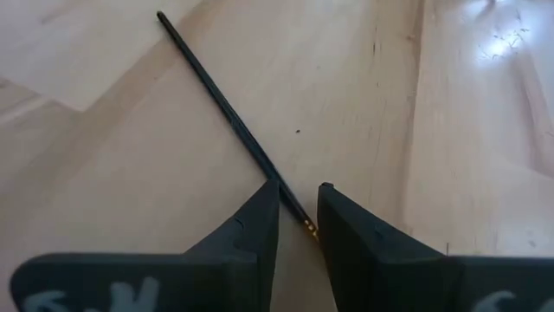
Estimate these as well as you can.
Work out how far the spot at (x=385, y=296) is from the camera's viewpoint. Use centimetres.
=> about 5.7 cm
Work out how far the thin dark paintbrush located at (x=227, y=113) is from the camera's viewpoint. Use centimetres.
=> about 12.2 cm
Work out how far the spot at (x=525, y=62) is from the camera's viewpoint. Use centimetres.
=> about 20.4 cm
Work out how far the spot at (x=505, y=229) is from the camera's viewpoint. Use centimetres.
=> about 12.5 cm
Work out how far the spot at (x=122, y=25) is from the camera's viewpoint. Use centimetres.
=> about 13.5 cm
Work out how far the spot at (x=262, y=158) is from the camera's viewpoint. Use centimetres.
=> about 11.4 cm
